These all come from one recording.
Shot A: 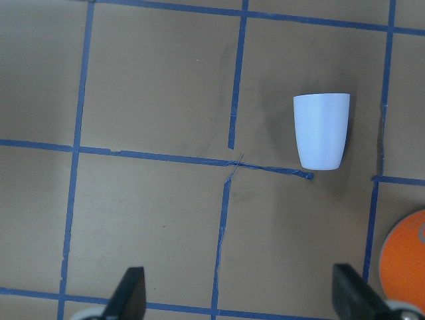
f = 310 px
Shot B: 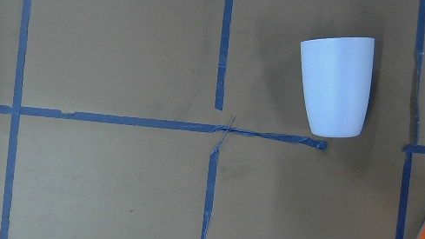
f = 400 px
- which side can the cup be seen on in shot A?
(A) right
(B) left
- A
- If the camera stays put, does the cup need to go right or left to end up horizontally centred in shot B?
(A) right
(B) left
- B
